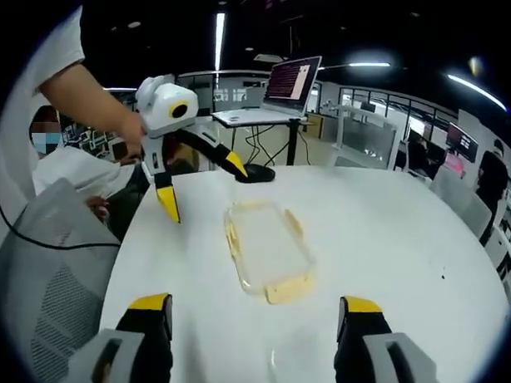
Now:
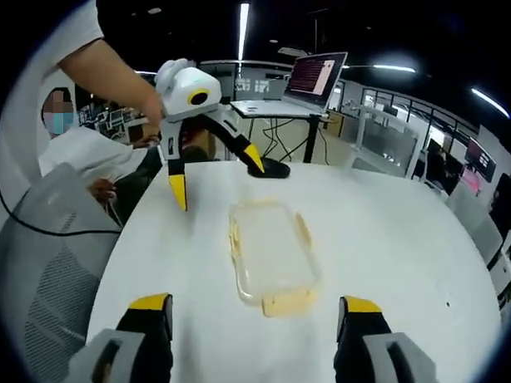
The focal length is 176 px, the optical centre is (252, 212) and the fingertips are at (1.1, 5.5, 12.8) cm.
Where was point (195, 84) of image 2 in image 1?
[176, 96]
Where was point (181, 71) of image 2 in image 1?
[160, 86]
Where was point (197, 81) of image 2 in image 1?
[177, 94]
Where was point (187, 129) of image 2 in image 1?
[167, 145]
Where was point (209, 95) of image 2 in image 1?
[188, 108]
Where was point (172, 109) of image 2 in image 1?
[154, 124]
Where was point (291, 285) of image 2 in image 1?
[289, 273]
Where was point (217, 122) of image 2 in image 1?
[196, 135]
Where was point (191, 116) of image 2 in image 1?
[172, 131]
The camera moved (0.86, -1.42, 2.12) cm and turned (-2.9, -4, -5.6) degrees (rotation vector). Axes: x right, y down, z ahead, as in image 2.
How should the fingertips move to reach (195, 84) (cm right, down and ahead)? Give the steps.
Same point in image 1: (176, 96)
Lens distortion: too large to triangulate
Depth by eye ≈ 15.3 cm
Right of the camera ≈ -6.4 cm
Down from the camera ≈ -14.6 cm
From the fingertips = (right, down, depth) - fingertips = (-6.4, -14.6, 15.3) - (1.1, 5.5, 12.8) = (-7.5, -20.1, 2.5) cm
Would the fingertips close on that exact spot? no
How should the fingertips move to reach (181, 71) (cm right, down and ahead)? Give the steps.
Same point in image 1: (160, 86)
Lens distortion: too large to triangulate
Depth by eye ≈ 14.8 cm
Right of the camera ≈ -8.5 cm
Down from the camera ≈ -17.2 cm
From the fingertips = (right, down, depth) - fingertips = (-8.5, -17.2, 14.8) - (1.1, 5.5, 12.8) = (-9.6, -22.7, 2.0) cm
Would the fingertips close on that exact spot? no
